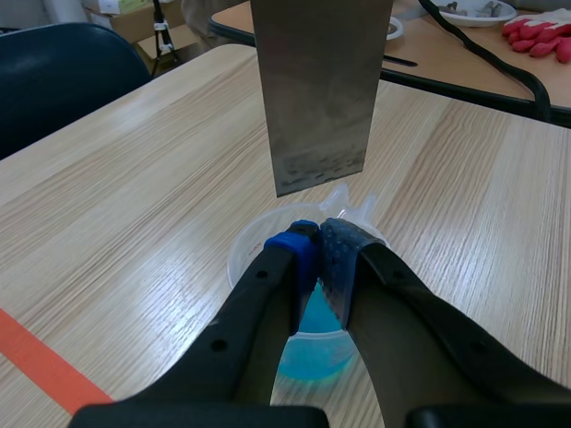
The extra depth of the point at (459, 60) over the point at (546, 324) is 32.5 cm.
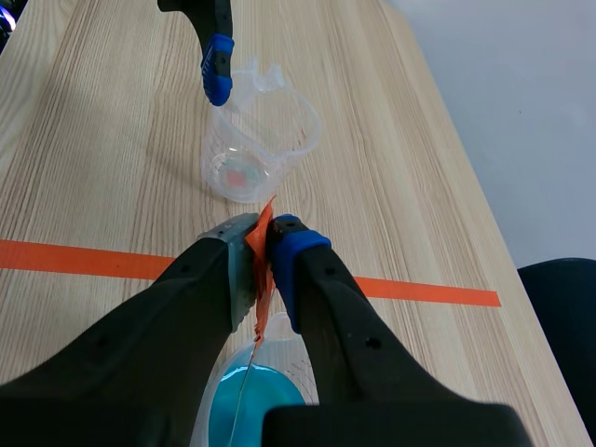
The extra depth of the point at (540, 399) over the point at (216, 128) is 11.2 cm.
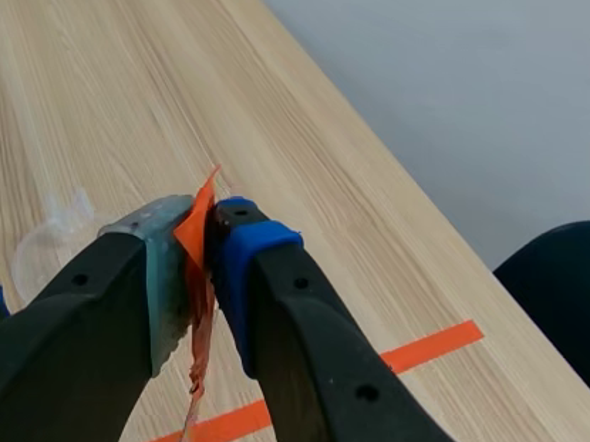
The extra depth of the point at (518, 282) over the point at (302, 380) is 55.0 cm.
